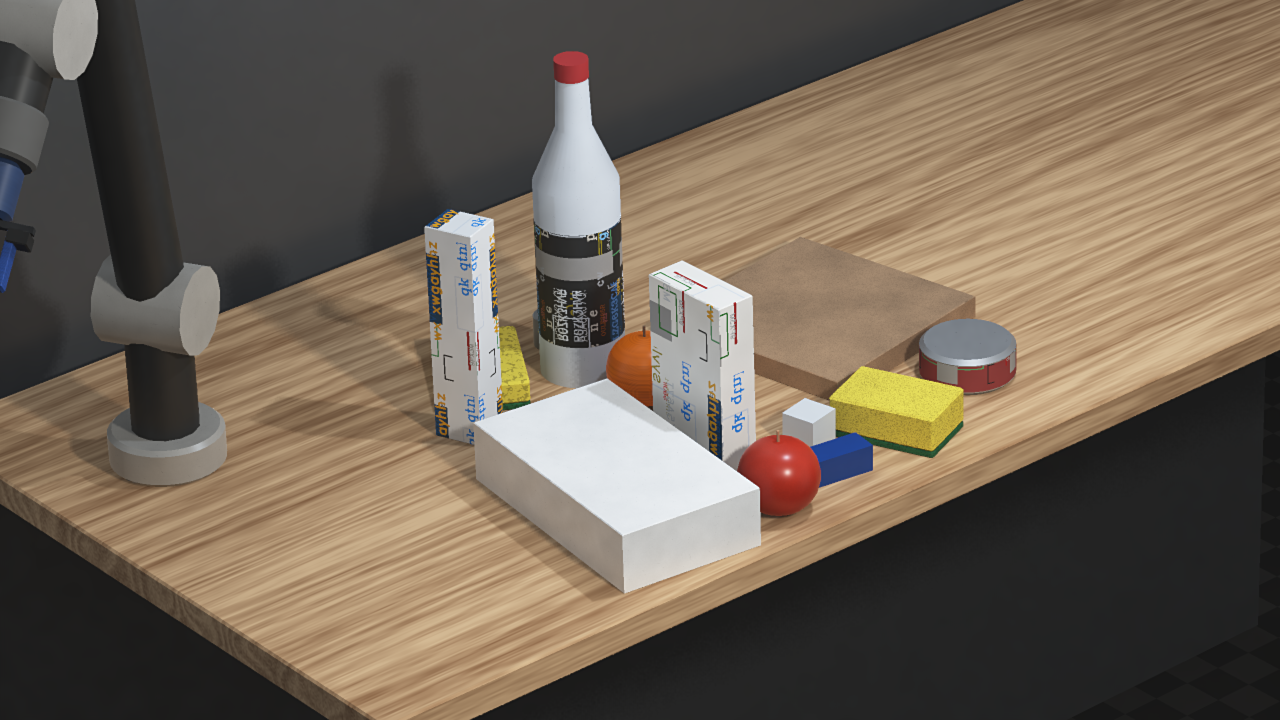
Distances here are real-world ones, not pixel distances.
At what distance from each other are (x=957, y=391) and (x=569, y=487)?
1.236 feet

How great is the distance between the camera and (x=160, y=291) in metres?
4.424

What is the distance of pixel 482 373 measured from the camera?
14.810ft

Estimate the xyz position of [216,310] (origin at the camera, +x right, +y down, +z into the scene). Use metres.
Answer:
(-0.360, -0.042, 4.482)

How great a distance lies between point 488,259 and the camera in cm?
448.1

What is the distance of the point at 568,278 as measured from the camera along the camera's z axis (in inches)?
180.24

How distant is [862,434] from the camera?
452.1 cm

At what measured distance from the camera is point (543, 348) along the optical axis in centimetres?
463.3

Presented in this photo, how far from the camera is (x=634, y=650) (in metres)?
5.345

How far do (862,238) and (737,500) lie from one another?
587mm

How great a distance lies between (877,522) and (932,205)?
0.564m

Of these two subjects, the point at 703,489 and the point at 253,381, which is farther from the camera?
the point at 253,381

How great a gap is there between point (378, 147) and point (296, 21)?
174mm

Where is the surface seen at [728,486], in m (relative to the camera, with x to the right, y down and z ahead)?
(0.073, 0.104, 4.353)

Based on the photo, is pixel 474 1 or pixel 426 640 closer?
pixel 426 640

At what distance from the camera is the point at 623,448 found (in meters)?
4.415

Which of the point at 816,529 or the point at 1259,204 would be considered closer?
the point at 816,529

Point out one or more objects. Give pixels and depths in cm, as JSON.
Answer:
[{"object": "box", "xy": [463, 322], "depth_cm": 448.9}]
